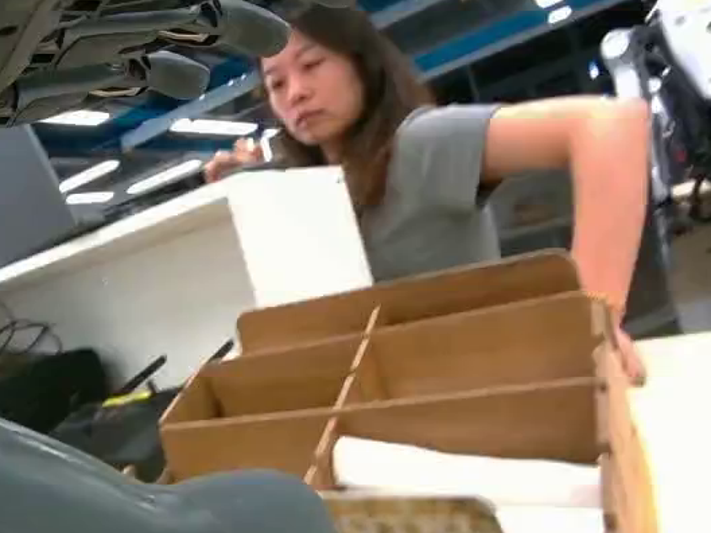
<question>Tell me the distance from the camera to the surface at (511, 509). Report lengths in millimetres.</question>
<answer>Around 188 millimetres</answer>
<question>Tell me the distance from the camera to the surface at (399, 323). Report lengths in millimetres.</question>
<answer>Around 294 millimetres</answer>
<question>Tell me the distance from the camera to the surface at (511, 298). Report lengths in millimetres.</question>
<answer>Around 274 millimetres</answer>
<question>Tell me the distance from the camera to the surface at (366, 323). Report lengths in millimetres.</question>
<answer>Around 298 millimetres</answer>
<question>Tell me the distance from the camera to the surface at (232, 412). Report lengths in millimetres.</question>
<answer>Around 297 millimetres</answer>
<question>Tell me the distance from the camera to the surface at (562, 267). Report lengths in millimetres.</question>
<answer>Around 267 millimetres</answer>
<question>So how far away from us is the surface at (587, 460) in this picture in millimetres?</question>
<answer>Around 208 millimetres</answer>
